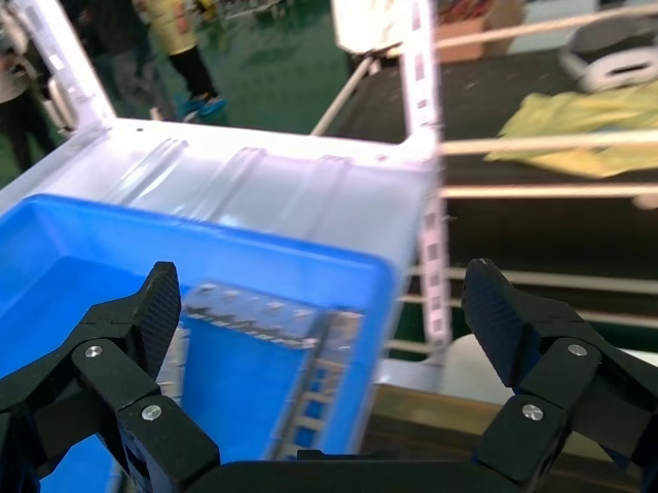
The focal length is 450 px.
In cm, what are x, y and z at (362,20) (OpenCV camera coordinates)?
(10.3, -72.2, 143.9)

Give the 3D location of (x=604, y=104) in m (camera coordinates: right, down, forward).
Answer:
(0.587, -0.306, 1.006)

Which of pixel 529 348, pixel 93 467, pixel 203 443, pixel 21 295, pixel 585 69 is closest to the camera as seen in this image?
pixel 203 443

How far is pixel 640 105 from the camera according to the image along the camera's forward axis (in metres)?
0.966

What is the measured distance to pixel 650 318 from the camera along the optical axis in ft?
3.636

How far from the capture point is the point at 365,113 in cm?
123.0

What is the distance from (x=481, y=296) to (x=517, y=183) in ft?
2.898

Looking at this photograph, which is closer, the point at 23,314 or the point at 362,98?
the point at 23,314

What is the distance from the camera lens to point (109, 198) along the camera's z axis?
0.517 metres

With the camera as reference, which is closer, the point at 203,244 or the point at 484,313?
the point at 484,313

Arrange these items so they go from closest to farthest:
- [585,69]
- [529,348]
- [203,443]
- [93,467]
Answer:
[203,443] → [529,348] → [93,467] → [585,69]

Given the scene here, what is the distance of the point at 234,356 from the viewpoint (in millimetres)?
347

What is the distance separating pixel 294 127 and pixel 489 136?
2.297m

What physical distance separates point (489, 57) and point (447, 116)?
400 mm

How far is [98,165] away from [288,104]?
3.092 meters

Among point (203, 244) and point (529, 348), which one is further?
point (203, 244)

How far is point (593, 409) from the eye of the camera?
10.6cm

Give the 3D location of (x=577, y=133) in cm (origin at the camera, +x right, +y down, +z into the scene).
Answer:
(51.1, -23.5, 96.5)

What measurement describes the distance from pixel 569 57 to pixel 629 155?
45.6 cm

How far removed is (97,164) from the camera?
567mm

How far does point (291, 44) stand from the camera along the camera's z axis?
4.451 m

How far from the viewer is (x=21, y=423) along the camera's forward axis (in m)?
0.086

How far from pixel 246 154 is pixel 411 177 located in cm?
21.9
